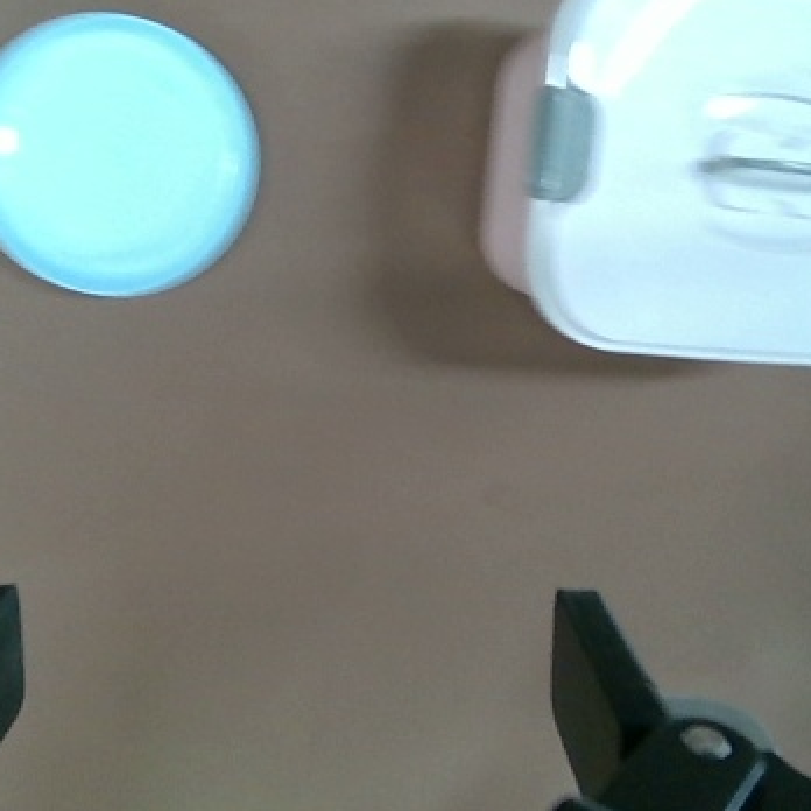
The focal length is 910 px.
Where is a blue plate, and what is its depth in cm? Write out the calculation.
Location: (110, 136)
Opposite edges: (108, 15), (108, 294)
Apparent span = 294 - 15 = 279 px
Real span ~ 18.5 cm
Depth = focal length * real span / apparent span = 910 * 18.5 / 279 = 60.3 cm
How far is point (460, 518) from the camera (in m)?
0.714
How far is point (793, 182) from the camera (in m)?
0.570
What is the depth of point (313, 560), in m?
0.688
